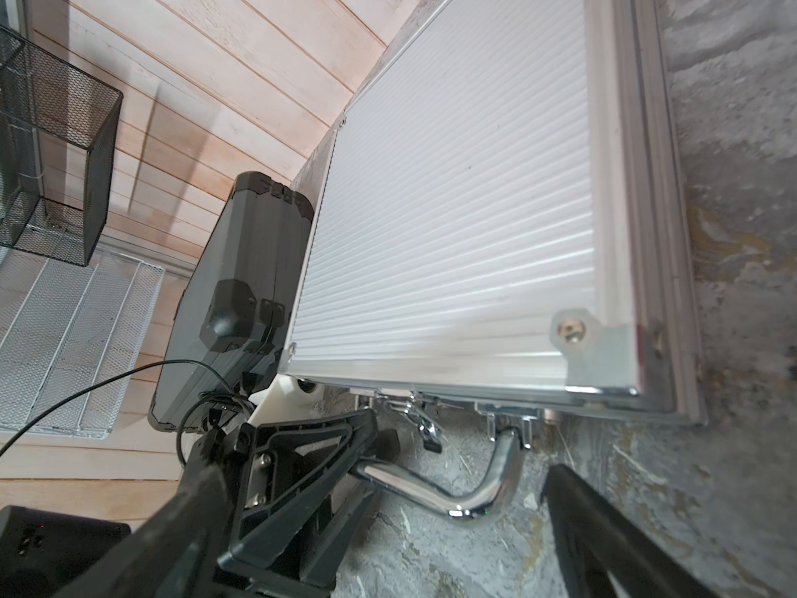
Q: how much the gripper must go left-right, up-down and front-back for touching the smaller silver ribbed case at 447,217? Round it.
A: The fingertips need to go 1 in right, 2 in up and 3 in forward.
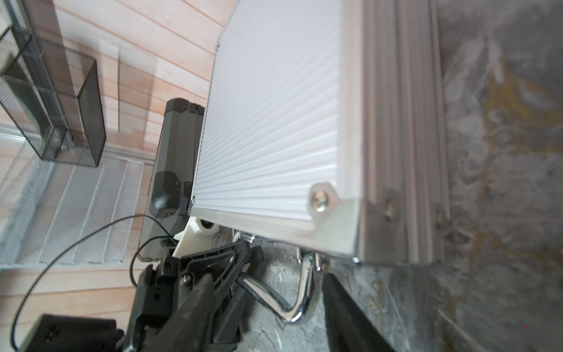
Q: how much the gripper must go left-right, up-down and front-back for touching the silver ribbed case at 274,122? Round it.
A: The fingertips need to go 0 in right, 3 in up and 1 in forward.
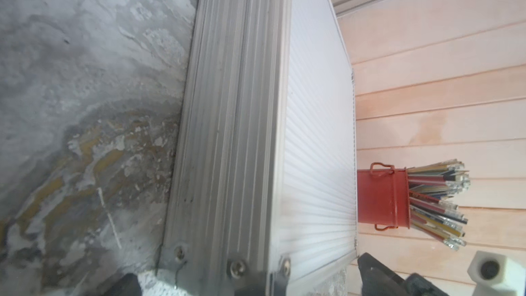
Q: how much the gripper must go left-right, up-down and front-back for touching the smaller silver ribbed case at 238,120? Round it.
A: The fingertips need to go 0 in left, 2 in up and 1 in forward.
